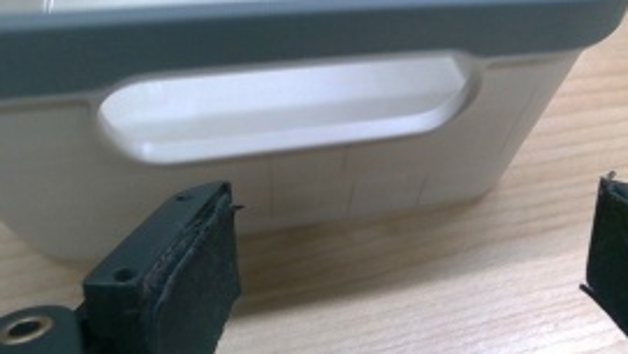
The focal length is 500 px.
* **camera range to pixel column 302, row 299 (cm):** 15.7
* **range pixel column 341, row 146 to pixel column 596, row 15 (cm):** 6.9
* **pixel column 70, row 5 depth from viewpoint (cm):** 25.0
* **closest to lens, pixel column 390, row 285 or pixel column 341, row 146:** pixel column 341, row 146
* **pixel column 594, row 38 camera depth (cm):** 11.7
